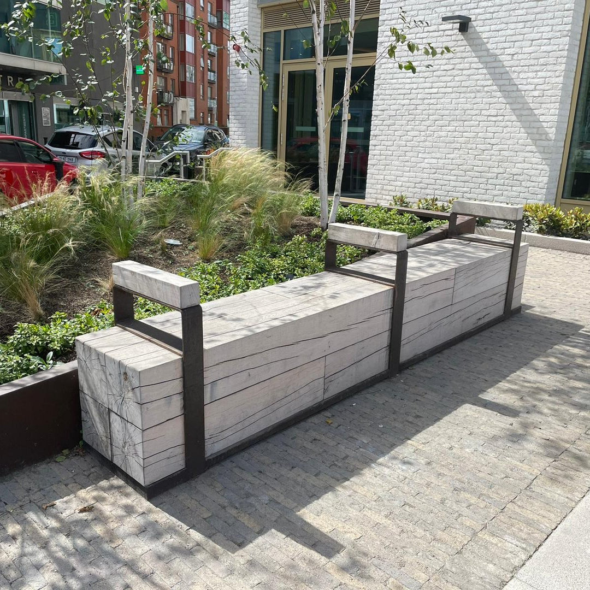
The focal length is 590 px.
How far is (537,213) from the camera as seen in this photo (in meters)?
9.14

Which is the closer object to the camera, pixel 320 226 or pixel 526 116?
pixel 320 226

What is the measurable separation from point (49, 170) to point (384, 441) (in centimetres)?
916

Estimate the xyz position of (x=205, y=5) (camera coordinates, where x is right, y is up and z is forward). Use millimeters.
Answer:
(-8146, 26219, 53688)

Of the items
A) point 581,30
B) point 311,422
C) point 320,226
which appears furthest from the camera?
point 581,30

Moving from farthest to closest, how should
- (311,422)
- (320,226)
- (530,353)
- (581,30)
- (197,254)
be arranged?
(581,30)
(320,226)
(197,254)
(530,353)
(311,422)

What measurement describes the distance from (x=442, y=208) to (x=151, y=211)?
538cm

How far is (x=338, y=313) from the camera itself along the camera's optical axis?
3.71m

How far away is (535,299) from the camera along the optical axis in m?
6.50

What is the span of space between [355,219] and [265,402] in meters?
4.58

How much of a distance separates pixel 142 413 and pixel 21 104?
25.3 m

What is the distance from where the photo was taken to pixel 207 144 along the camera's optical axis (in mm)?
15859

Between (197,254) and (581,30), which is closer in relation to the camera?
(197,254)

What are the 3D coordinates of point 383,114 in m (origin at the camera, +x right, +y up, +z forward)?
(1.68, 3.43, 11.28)

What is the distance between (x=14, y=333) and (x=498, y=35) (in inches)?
349

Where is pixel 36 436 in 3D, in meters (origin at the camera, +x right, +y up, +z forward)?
(-1.33, -0.73, 3.05)

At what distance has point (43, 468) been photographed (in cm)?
307

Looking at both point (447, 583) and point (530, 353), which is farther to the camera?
point (530, 353)

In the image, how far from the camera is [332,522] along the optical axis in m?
2.73

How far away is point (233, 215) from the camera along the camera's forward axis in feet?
21.0

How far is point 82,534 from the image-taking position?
2613 millimetres

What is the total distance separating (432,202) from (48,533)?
8575mm

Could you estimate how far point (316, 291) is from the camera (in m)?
3.96
